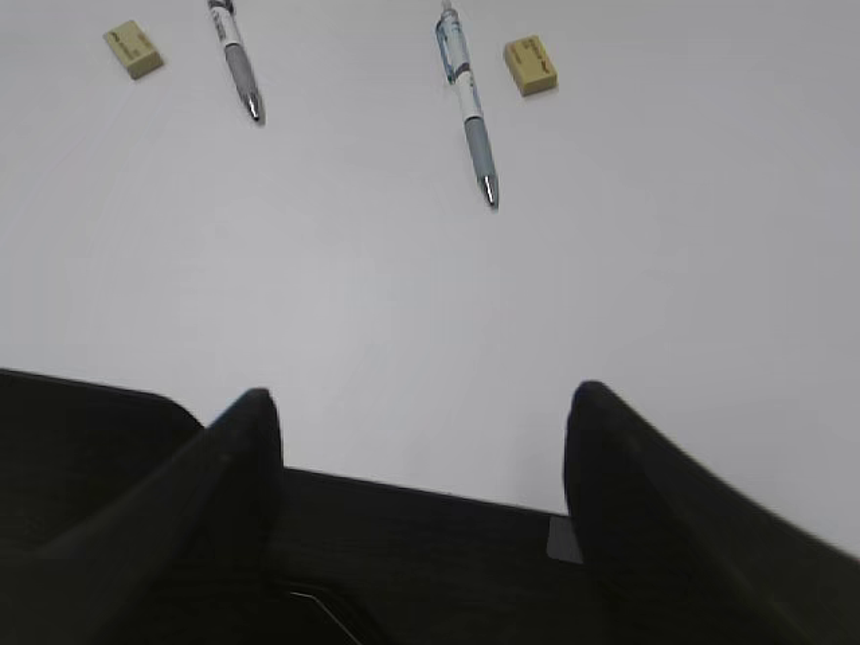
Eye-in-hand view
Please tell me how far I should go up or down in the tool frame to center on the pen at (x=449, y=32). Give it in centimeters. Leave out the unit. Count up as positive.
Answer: 5.3
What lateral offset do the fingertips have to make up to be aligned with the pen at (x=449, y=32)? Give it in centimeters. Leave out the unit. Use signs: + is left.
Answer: -2.1
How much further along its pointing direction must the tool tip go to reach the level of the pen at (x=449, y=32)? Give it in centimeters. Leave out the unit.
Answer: 32.7
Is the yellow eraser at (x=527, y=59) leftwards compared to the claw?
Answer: No
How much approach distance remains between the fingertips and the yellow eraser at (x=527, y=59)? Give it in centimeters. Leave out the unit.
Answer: 30.6
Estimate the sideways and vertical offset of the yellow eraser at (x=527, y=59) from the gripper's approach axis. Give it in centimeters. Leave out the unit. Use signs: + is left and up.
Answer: (-6.5, 4.0)
